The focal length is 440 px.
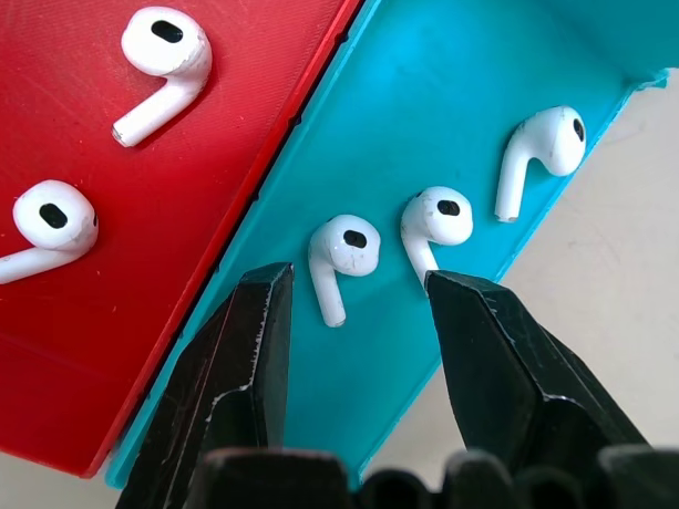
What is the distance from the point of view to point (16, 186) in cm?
10.8

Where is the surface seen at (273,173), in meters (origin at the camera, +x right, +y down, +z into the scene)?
(-0.018, -0.022, 0.115)

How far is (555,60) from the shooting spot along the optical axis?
12.8 cm

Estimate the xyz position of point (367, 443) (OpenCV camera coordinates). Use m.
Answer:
(0.008, 0.058, 0.134)

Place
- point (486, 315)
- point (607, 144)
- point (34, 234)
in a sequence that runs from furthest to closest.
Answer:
point (607, 144) → point (34, 234) → point (486, 315)

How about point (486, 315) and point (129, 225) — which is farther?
point (129, 225)

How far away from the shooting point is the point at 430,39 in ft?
0.391

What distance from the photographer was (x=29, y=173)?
108 mm

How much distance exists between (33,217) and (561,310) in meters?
0.159

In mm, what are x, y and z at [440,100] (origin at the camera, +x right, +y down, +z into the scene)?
(29, -44, 125)

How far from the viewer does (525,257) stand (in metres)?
0.143

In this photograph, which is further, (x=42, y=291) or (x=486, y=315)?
(x=42, y=291)

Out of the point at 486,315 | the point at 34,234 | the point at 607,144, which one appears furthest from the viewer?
the point at 607,144

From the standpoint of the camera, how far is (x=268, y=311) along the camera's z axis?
73mm

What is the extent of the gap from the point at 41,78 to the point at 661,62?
162 mm

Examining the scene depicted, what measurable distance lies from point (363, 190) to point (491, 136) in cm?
4.2

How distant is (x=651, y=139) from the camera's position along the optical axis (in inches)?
5.47

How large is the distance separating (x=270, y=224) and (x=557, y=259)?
9.5cm

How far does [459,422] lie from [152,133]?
98mm

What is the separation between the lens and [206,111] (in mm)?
111

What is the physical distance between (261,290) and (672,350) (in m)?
0.164

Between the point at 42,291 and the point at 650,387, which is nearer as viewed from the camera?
the point at 42,291

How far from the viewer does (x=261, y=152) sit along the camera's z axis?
10.9 centimetres
